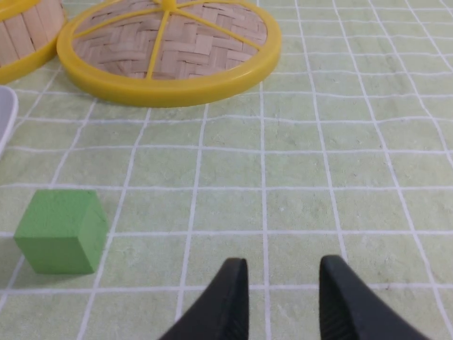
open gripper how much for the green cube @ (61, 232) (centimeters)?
The real-world width of the green cube @ (61, 232) is close to 5.7 cm.

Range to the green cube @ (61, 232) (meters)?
The distance between the lens and the green cube @ (61, 232) is 0.227 m.

